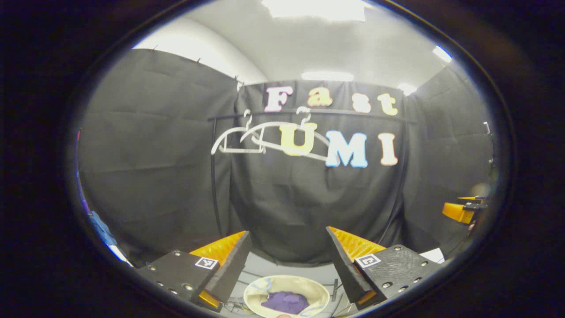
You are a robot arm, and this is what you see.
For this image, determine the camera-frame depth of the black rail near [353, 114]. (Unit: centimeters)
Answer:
47.2 cm
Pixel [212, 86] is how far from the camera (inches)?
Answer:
45.2 in
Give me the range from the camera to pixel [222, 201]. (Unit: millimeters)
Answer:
1131 mm
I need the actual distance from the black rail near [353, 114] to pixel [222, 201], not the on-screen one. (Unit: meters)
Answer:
1.219 m
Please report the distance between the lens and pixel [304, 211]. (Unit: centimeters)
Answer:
104.8 cm
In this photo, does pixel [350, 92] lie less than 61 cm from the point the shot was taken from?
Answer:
no
